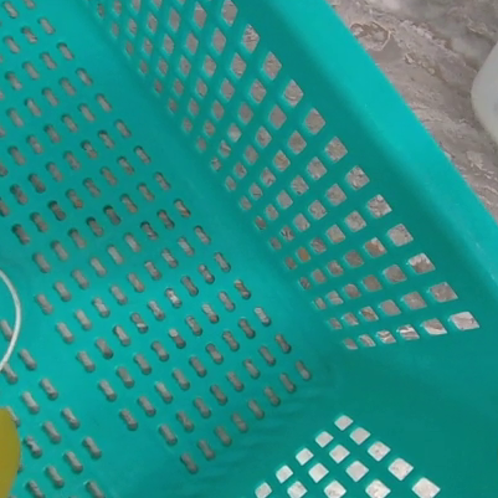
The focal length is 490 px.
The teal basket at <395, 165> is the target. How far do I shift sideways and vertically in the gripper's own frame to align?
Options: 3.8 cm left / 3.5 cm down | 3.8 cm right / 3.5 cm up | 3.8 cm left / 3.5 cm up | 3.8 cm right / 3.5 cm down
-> 3.8 cm right / 3.5 cm up
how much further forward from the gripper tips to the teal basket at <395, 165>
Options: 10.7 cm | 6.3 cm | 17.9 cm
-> 6.3 cm
